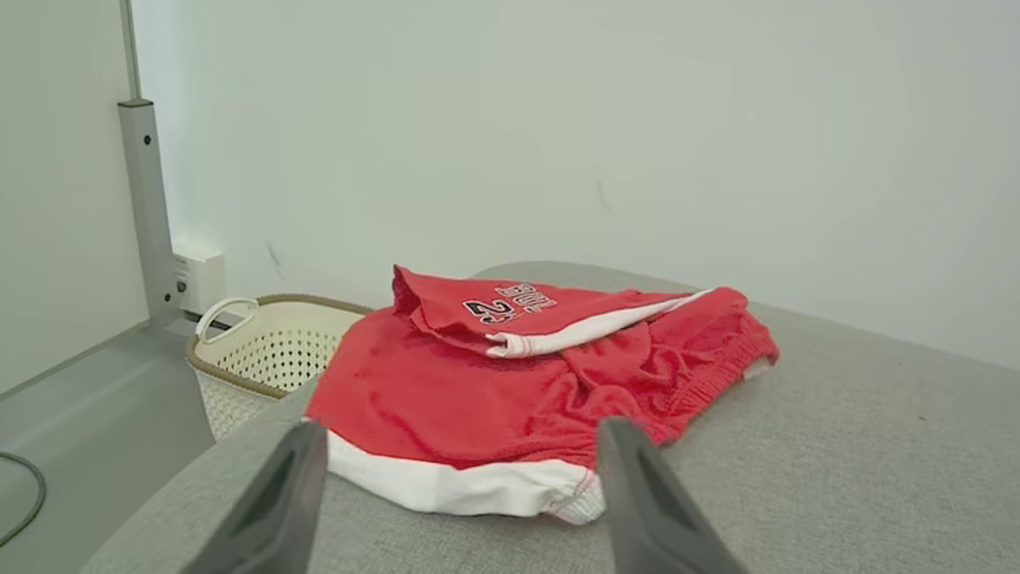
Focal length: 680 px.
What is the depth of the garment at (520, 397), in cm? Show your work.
Physical size ≈ 19.2 cm
Endpoints: (319, 385), (703, 409)
Apparent size = √((703 - 319)² + (409 - 385)²) = 385 px
Distance from the camera = focal length · physical size / apparent size = 680 · 19.2 / 385 = 33.9 cm
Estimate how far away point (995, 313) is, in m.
0.591
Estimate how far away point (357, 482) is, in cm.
30.0
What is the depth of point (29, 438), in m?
0.848
